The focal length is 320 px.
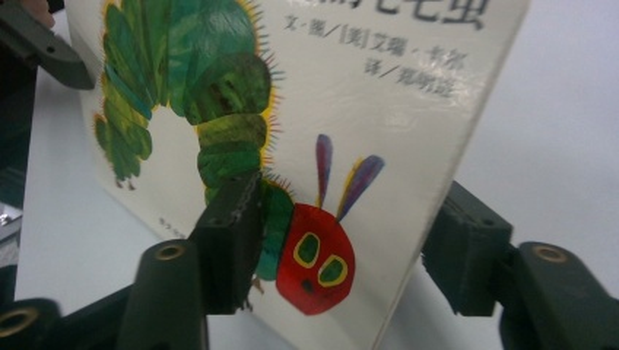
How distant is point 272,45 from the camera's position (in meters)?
0.076

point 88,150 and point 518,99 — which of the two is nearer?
point 518,99

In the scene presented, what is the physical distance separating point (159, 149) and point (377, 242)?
0.094 m

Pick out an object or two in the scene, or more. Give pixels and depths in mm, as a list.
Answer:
- book [307, 110]: 75 mm

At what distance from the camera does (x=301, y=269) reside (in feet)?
0.283

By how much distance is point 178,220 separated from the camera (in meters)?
0.137

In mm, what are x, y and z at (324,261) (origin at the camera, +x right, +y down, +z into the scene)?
(4, 22, 81)

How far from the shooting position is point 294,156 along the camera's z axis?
8.0 cm

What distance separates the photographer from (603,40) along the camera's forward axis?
0.160 meters

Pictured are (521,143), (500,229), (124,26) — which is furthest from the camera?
(521,143)

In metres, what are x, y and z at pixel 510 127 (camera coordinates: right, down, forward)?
(0.095, -0.022, 0.148)

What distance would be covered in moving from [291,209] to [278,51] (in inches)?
1.56

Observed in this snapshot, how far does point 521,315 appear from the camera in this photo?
61 millimetres

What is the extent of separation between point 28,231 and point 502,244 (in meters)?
0.249

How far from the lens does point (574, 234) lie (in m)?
0.119

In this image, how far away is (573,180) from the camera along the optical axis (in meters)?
0.129

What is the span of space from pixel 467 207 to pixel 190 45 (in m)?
0.086
